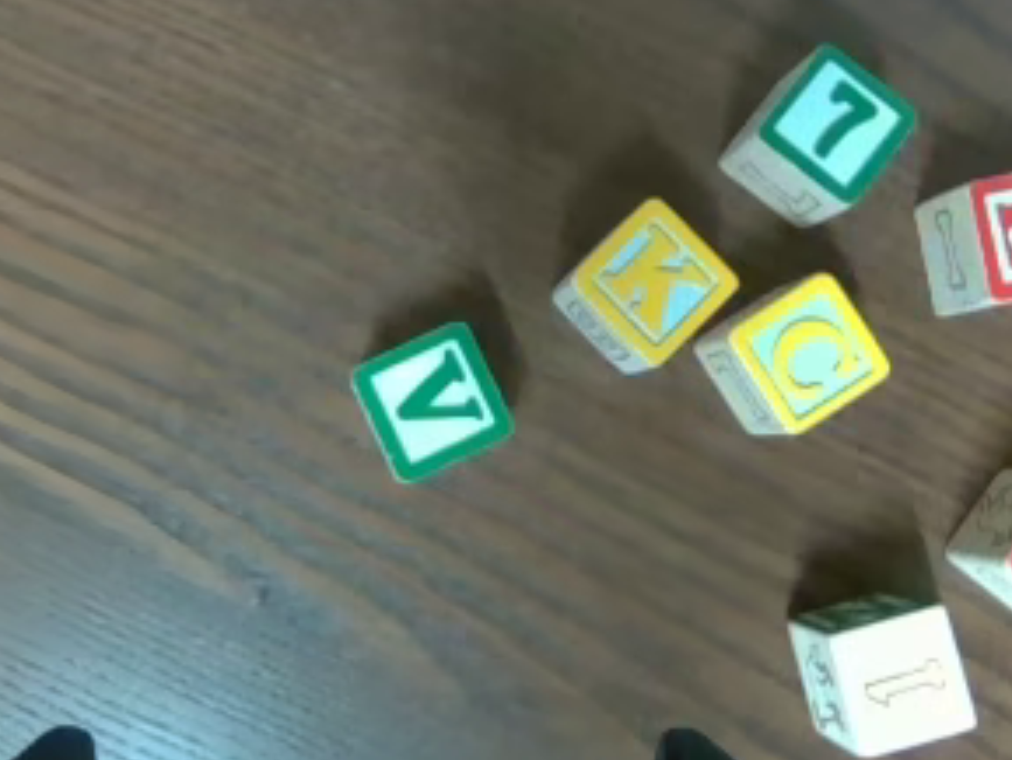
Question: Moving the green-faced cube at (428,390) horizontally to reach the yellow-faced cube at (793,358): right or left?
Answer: right

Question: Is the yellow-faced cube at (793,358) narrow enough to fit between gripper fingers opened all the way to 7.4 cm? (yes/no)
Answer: Yes.

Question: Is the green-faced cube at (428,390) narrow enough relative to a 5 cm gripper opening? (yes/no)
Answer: Yes.

